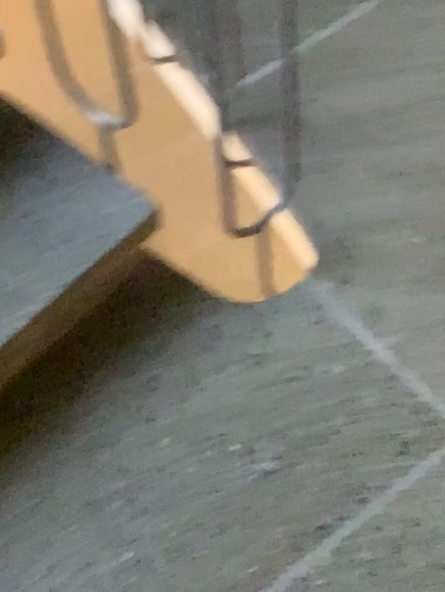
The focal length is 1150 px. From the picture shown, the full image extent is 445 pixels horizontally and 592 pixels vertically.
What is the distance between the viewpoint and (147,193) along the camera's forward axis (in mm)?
1609

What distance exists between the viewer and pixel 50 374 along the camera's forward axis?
1587 millimetres

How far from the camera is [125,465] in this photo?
59.3 inches

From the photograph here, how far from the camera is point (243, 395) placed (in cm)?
155

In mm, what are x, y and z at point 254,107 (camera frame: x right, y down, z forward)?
(53, -312, 1885)

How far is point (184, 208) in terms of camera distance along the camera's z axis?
1.60 meters

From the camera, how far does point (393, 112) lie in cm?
181

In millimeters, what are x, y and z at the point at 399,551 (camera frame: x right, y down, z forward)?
(214, 310, 1419)

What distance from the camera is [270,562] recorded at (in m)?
1.42

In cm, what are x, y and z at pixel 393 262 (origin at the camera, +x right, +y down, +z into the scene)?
(25, -5, 166)

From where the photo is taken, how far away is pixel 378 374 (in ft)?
5.09

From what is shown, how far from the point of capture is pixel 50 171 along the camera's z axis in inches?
64.0
